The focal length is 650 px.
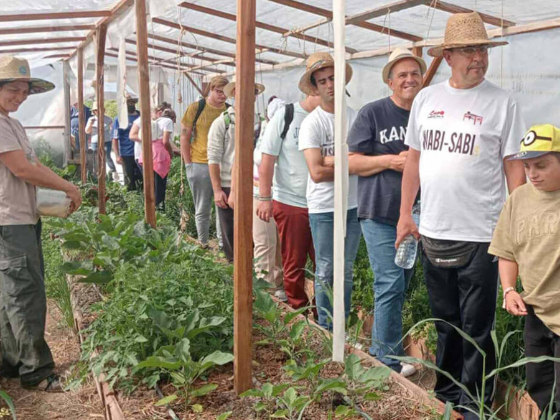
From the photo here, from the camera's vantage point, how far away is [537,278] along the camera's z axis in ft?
8.95

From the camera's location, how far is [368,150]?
3788 millimetres

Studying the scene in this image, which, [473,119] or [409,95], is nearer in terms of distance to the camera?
[473,119]

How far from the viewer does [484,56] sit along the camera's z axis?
3.02 metres

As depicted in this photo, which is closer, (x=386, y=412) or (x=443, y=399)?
(x=386, y=412)

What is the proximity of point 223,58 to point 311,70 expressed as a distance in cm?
1129

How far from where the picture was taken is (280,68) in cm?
1357

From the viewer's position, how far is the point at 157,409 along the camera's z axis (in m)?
2.93

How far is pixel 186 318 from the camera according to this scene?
3383 mm

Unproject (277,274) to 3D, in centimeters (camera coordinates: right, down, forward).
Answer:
(-3, 59, 594)

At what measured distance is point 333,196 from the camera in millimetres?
4138

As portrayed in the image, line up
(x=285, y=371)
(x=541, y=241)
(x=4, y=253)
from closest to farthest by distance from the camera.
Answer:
(x=541, y=241) → (x=285, y=371) → (x=4, y=253)

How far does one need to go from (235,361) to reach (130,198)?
579 centimetres

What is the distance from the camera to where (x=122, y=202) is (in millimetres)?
9247

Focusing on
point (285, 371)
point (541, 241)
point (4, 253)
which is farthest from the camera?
point (4, 253)

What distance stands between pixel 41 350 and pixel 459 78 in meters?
3.00

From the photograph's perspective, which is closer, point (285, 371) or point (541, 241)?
point (541, 241)

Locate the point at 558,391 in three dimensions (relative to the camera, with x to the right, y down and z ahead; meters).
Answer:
(1.16, 0.76, 2.69)

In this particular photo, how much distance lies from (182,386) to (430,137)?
167cm

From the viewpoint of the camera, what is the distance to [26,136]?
4.12 m

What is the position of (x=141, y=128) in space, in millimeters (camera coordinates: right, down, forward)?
(-1177, -693, 5547)

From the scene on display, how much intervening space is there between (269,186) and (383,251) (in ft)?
4.03

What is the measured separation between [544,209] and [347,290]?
65.5 inches
